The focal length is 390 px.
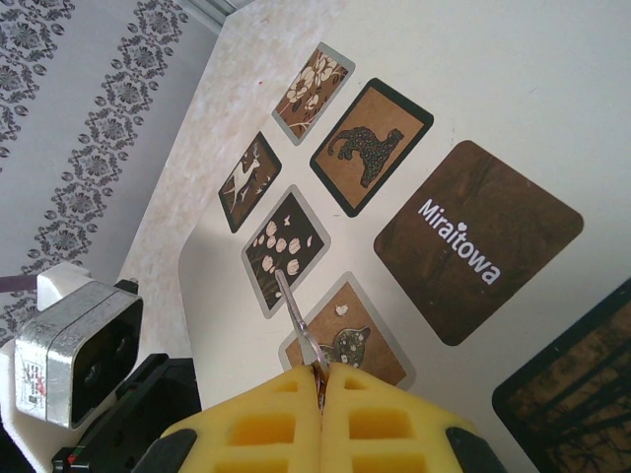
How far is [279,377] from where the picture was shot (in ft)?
0.271

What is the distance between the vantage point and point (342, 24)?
0.538ft

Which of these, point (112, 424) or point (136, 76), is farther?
point (136, 76)

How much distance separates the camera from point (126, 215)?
0.610m

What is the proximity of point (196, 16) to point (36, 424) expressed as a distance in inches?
24.88

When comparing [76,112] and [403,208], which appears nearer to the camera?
[403,208]

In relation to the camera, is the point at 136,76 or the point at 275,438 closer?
the point at 275,438

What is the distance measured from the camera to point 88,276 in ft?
0.578

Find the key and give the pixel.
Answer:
[294,312]

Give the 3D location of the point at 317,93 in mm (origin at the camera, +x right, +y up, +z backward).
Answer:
(1, 61, -160)

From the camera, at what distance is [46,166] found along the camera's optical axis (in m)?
0.535

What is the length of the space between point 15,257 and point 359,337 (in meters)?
0.607

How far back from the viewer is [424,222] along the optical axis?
10.2cm

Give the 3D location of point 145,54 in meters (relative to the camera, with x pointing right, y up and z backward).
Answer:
(-0.258, 0.282, -0.581)

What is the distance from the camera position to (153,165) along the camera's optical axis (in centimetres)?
61.9

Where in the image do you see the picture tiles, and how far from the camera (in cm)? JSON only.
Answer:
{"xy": [369, 149], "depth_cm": 12.7}

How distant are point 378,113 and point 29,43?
0.581m

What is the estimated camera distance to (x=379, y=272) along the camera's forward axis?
0.108m

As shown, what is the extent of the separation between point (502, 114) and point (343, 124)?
5.9cm
